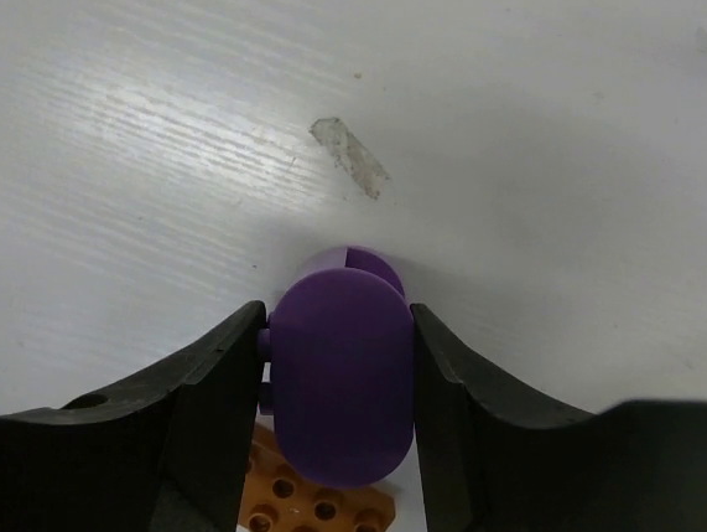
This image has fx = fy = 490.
Q: How much farther than the rounded purple lego at pixel [343, 372] is the orange lego at pixel [320, 511] from the camera? I need it in centimeters.
A: 4.1
Q: Could you estimate how far the spot at [424, 171] is from the camera? I need it in centimeters.
A: 15.3
Q: Find the depth of the table at pixel [469, 108]. I need it in centimeters.
A: 14.9
Q: Camera distance of the spot at [362, 289]? I need it in centimeters.
A: 12.6
